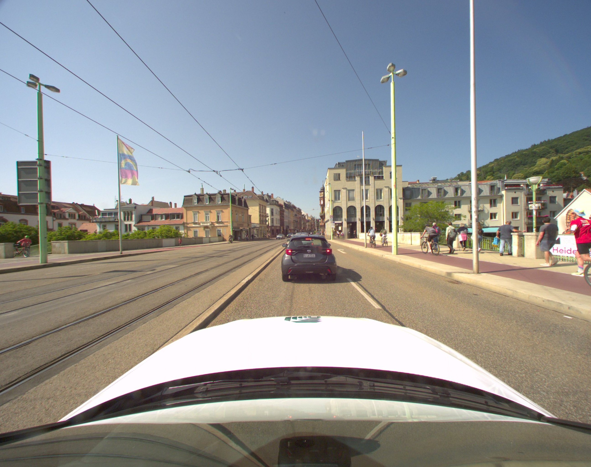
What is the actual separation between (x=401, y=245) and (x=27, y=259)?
28.4 m

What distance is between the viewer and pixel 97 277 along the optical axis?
26.7 ft

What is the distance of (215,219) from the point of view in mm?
48868

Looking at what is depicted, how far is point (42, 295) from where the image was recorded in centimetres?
568

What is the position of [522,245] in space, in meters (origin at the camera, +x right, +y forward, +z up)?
(10.20, 10.12, -0.60)

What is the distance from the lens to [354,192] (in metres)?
45.4

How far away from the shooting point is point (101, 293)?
5.76 meters

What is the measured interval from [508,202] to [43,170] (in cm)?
6177

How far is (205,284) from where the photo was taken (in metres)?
6.39

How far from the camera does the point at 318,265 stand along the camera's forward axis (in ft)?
22.2

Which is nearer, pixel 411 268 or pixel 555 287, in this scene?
pixel 555 287

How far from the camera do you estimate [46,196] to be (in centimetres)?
1336

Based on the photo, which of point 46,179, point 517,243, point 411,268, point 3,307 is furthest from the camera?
point 46,179

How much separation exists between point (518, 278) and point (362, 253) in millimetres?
9850

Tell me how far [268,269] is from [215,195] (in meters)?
44.9

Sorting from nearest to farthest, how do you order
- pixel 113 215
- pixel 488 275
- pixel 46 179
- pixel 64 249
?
pixel 488 275 → pixel 46 179 → pixel 64 249 → pixel 113 215

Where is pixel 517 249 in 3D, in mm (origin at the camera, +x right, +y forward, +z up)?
(10044, 10212, -768)

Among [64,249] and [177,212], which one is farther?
[177,212]

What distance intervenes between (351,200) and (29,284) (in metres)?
43.8

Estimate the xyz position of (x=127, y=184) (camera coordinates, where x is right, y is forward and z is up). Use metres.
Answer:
(-14.90, 19.08, 4.05)

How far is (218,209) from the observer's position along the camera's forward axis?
48.7m

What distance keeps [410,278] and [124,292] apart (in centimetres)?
840
